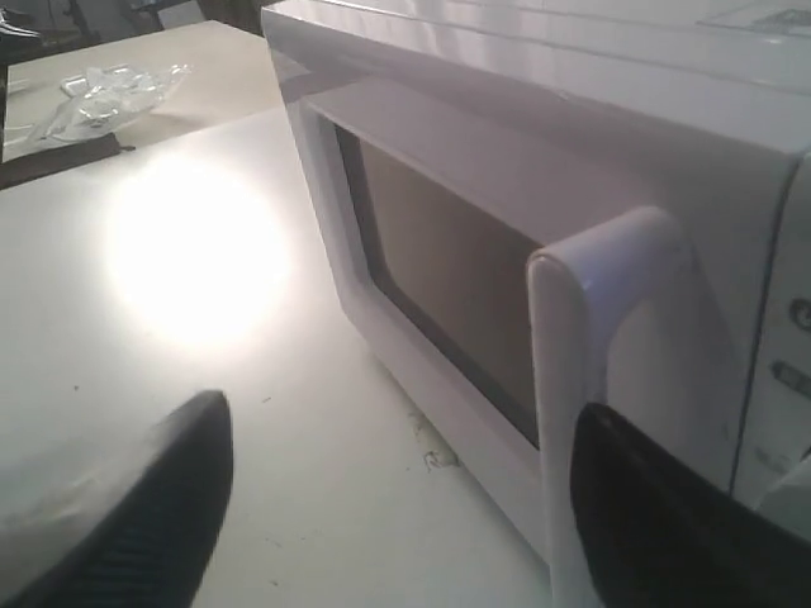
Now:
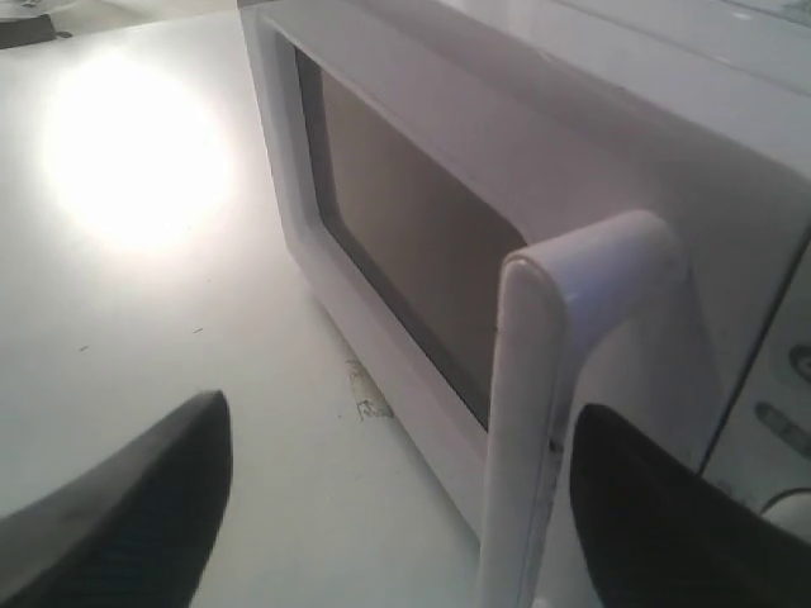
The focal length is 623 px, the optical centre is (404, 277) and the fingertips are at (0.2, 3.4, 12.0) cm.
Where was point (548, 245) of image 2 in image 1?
[563, 243]
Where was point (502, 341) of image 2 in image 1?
[535, 335]
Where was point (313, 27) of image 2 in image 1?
[350, 103]
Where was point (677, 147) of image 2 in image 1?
[665, 145]
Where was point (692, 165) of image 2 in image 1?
[680, 157]
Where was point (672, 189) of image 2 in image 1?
[667, 182]
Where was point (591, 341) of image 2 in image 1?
[611, 323]
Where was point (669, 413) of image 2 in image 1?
[700, 393]
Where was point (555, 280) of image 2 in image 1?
[572, 270]
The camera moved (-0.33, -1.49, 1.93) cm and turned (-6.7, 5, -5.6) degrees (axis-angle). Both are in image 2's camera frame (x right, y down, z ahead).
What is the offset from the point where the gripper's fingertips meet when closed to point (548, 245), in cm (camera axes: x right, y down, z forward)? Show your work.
Same point in image 1: (563, 243)
Lens distortion: small
Corrected for the turn = (563, 243) rotated by (6.7, -5, 5.6) degrees = (514, 184)
Shift in y = 184 - 245 = -61 px
Pixels from centre = 184 - 277 = -93 px
Depth = (focal length * move down - pixels from centre * move ahead) / shift = (623 * (-1.49) - (-93) * 1.93) / (-61) = (-928.27 - (-179.49)) / (-61) = -748.78 / (-61) = 12.3 cm
Right of the camera = (x - centre x) * depth / focal length = (548 - 404) * 12.3 / 623 = 2.8 cm
Down from the camera = (y - centre y) * depth / focal length = (245 - 277) * 12.3 / 623 = -0.6 cm
From the fingertips = (right, down, depth) - fingertips = (2.8, -0.6, 12.3) - (0.2, 3.4, 12.0) = (2.6, -4.0, 0.3) cm
Between the fingers? no
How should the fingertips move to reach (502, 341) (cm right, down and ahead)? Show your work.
Same point in image 1: (535, 335)
Lens distortion: small
Corrected for the turn = (535, 335) rotated by (6.7, -5, 5.6) degrees = (476, 271)
Shift in y = 271 - 341 = -70 px
Pixels from centre = 271 - 277 = -6 px
Depth = (focal length * move down - pixels from centre * move ahead) / shift = (623 * (-1.49) - (-6) * 1.93) / (-70) = (-928.27 - (-11.58)) / (-70) = -916.69 / (-70) = 13.1 cm
Right of the camera = (x - centre x) * depth / focal length = (502 - 404) * 13.1 / 623 = 2.1 cm
Down from the camera = (y - centre y) * depth / focal length = (341 - 277) * 13.1 / 623 = 1.3 cm
From the fingertips = (right, down, depth) - fingertips = (2.1, 1.3, 13.1) - (0.2, 3.4, 12.0) = (1.9, -2.1, 1.1) cm
Between the fingers? no
